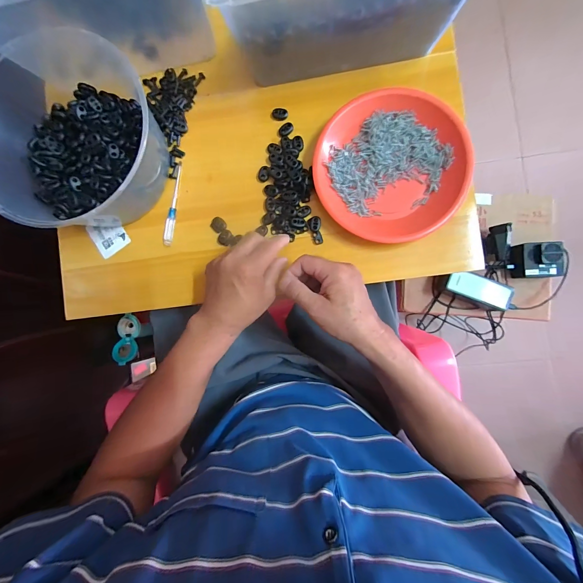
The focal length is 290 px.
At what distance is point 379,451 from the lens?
312 mm

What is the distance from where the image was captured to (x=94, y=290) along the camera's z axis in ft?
1.383

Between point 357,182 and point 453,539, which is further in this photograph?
point 357,182

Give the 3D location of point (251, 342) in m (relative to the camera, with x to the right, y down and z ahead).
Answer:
(-0.070, 0.088, 0.497)

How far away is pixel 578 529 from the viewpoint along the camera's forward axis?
10.39 inches

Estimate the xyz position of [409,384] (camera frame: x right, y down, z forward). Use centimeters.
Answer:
(13.0, 10.2, 31.6)

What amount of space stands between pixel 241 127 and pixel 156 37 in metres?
0.185

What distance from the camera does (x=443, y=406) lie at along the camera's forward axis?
12.75 inches

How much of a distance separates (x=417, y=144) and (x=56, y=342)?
921mm

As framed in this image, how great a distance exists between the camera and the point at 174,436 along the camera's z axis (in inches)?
13.60

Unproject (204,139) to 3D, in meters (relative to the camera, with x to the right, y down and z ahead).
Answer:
(-0.127, -0.221, 0.417)

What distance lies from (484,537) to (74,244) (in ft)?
1.901

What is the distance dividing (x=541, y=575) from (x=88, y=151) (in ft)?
2.068

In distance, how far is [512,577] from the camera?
200 mm

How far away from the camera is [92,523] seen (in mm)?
231

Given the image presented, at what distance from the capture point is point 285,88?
0.421 metres

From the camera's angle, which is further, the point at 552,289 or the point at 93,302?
the point at 552,289

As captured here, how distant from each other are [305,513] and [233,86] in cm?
52.3

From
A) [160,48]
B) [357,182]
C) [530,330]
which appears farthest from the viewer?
[530,330]

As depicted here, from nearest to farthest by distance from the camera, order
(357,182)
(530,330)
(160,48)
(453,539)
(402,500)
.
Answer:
1. (453,539)
2. (402,500)
3. (357,182)
4. (160,48)
5. (530,330)

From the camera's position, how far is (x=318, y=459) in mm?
277

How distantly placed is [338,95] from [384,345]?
361 millimetres

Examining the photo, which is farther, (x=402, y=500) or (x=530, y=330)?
(x=530, y=330)
